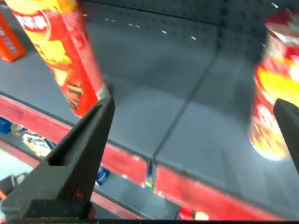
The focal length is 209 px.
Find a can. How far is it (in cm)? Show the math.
Pixel: (62, 56)
Endpoints: (40, 57), (85, 29)
Span in the image = √((85 − 40)² + (57 − 29)²) = 53 px
Physical span ≈ 6.6 cm
Depth = focal length × physical span ÷ span in the image = 209 × 6.6 ÷ 53 = 26.0 cm
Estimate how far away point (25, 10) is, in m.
0.209
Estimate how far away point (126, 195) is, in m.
0.702
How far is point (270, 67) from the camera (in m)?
0.255
